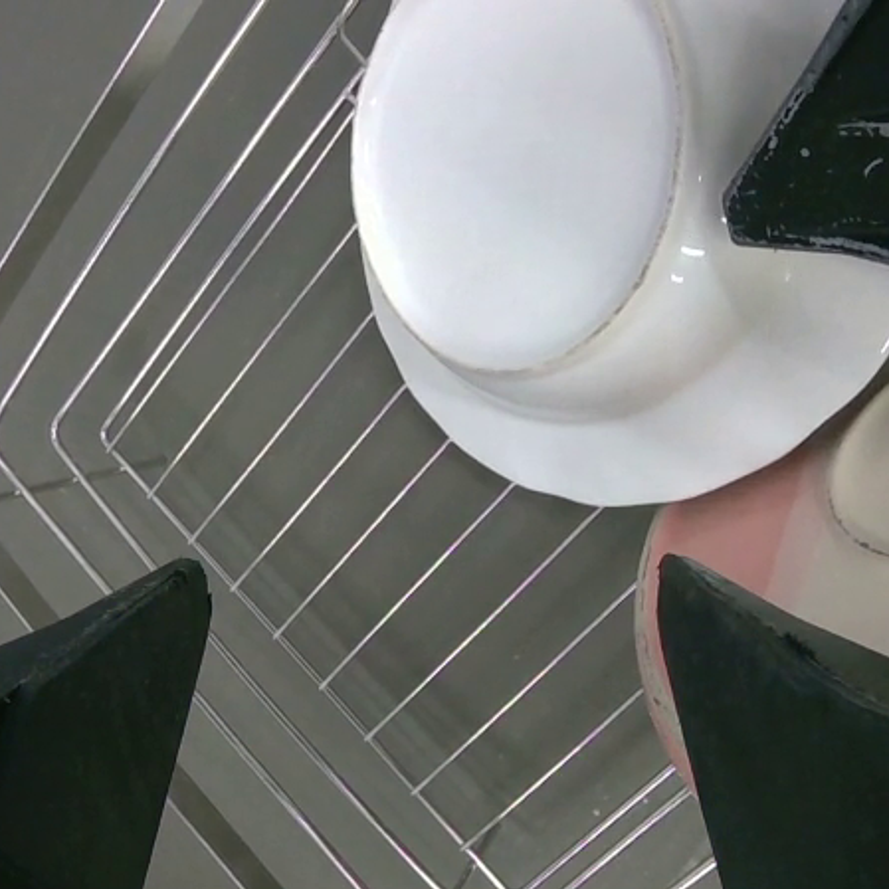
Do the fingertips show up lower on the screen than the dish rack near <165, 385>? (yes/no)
Yes.
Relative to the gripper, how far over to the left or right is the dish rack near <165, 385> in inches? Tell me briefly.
It's 5.2 inches left.
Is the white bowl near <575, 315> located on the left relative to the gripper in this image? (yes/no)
no
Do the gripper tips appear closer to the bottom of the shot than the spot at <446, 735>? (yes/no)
No.
